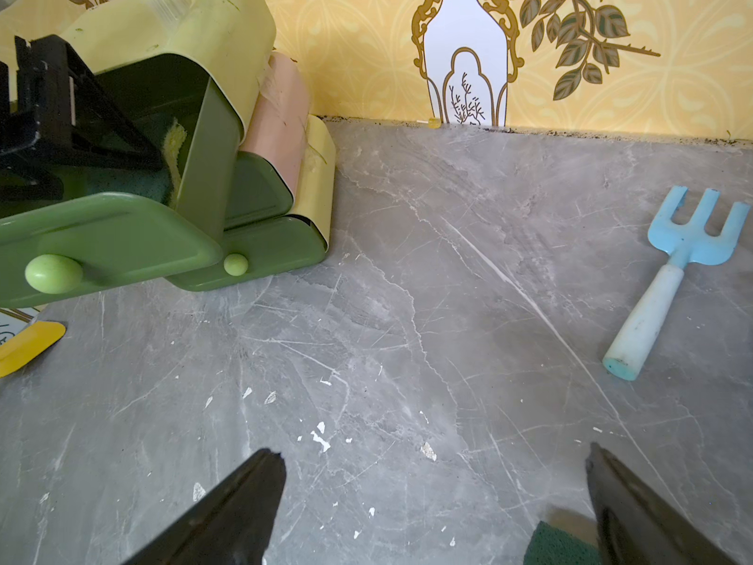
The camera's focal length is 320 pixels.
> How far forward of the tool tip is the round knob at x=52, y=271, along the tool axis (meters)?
Around 0.114 m forward.
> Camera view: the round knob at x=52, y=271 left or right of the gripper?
I'm going with left.
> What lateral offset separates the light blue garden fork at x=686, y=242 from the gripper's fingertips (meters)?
Should be 0.231 m to the right.
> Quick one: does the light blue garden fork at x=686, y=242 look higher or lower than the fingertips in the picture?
The light blue garden fork at x=686, y=242 is higher in the picture.
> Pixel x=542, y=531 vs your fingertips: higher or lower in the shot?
In the shot, pixel x=542, y=531 appears lower than the fingertips.
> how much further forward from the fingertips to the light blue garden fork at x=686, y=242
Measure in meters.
Close to 0.209 m.
